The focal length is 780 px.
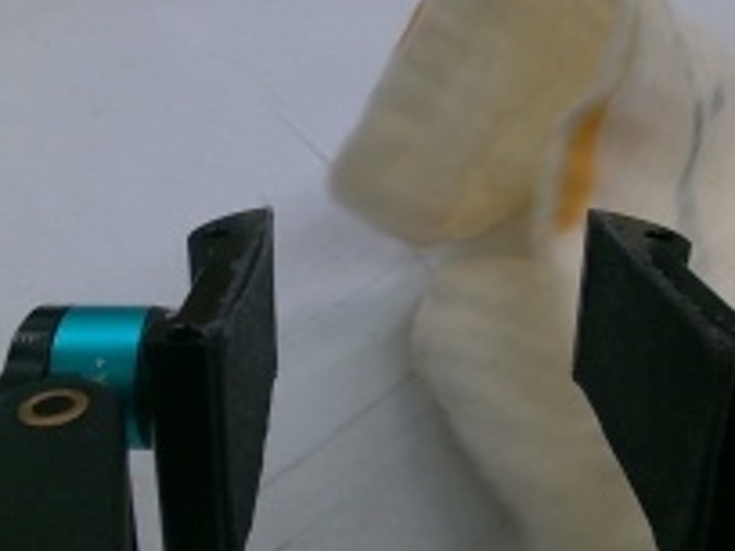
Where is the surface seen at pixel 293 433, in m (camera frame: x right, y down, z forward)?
(-0.015, 0.031, 0.157)

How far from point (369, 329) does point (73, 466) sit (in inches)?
4.59

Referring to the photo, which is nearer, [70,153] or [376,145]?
[376,145]

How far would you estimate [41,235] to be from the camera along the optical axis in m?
0.181

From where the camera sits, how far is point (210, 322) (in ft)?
0.248

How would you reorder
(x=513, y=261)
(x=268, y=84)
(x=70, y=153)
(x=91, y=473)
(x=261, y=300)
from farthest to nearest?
(x=268, y=84) > (x=70, y=153) > (x=513, y=261) > (x=261, y=300) > (x=91, y=473)

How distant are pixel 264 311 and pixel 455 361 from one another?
0.263 feet

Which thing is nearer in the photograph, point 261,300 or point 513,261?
point 261,300

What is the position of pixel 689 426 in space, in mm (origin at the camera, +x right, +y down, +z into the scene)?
(32, 15, 78)

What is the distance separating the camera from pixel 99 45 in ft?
0.749

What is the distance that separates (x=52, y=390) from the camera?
7.0 cm

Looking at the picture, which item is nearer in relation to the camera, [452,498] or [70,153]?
[452,498]

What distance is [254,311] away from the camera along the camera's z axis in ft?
0.284

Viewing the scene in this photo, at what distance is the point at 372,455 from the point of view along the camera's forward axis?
156 millimetres

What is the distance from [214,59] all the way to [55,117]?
50 mm

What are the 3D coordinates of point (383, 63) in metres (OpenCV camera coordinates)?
(0.005, -0.065, 0.238)

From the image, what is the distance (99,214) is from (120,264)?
0.056ft

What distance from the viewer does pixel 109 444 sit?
0.208ft

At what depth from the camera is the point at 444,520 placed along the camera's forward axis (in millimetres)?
150

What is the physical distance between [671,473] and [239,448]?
1.75 inches

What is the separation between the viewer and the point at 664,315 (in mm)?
84

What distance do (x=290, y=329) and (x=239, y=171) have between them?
51mm

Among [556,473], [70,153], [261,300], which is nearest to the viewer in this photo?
[261,300]
